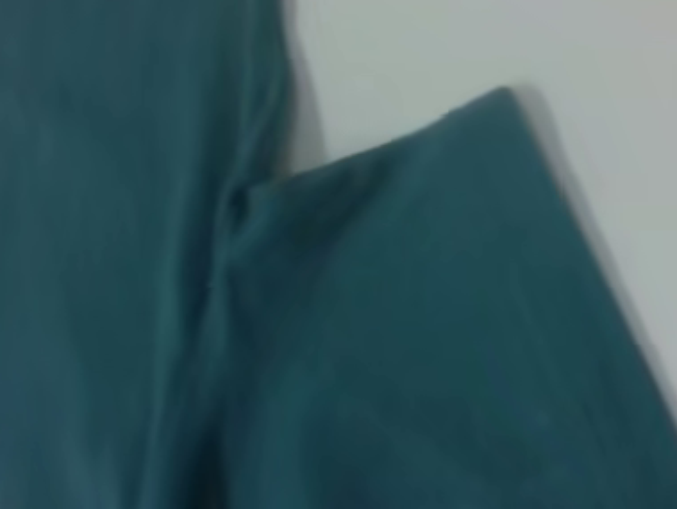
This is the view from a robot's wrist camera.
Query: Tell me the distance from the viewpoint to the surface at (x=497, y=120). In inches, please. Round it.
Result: Looks like 10 inches.
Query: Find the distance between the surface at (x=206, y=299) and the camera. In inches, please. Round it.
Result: Estimated at 11 inches.
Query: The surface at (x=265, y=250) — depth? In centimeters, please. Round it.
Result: It's roughly 28 centimeters from the lens.
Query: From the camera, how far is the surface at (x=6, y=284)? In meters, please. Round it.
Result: Roughly 0.34 meters from the viewpoint.
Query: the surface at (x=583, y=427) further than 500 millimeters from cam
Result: no
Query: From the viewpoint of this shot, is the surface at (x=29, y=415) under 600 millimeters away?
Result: yes
